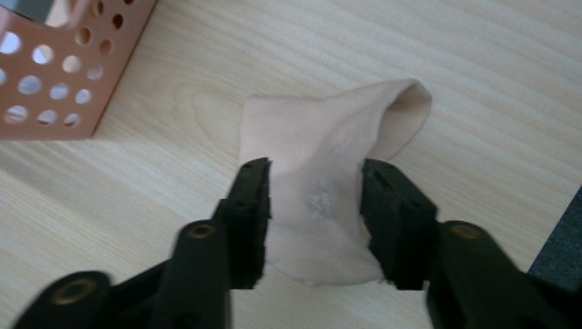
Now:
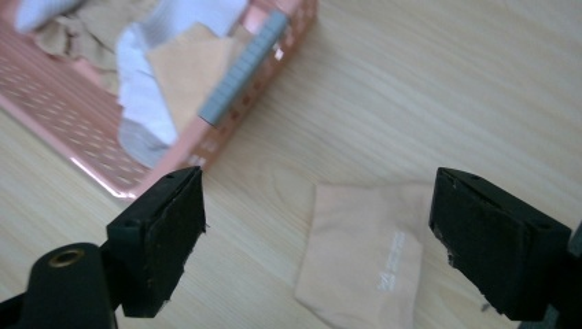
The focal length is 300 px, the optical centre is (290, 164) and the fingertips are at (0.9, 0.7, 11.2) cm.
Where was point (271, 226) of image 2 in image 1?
[198, 172]
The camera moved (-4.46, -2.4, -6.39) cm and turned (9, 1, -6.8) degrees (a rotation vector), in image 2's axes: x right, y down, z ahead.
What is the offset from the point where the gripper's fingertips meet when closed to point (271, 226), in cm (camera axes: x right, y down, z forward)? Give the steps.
In image 1: (198, 172)
Lens distortion: small
With the camera's turn undone = (198, 172) rotated by (-9, -1, 6.8) degrees = (188, 208)
Shift in x = 188 − 271 = -83 px
Pixels from centre = 188 − 290 = -102 px
Depth = (focal length × move right − pixels from centre × move ahead) / shift = (300 × (-4.46) − (-102) × (-6.39)) / (-83) = (-1338 − 651.78) / (-83) = -1989.78 / (-83) = 24.0 cm
Right of the camera = (x − centre x) × depth / focal length = (271 − 290) × 24.0 / 300 = -1.5 cm
Down from the camera = (y − centre y) × depth / focal length = (226 − 164) × 24.0 / 300 = 5.0 cm
Offset = (right, down, depth) − fingertips = (-1.5, 5.0, 24.0) − (0.9, 0.7, 11.2) = (-2.4, 4.3, 12.8) cm
Between the fingers? no
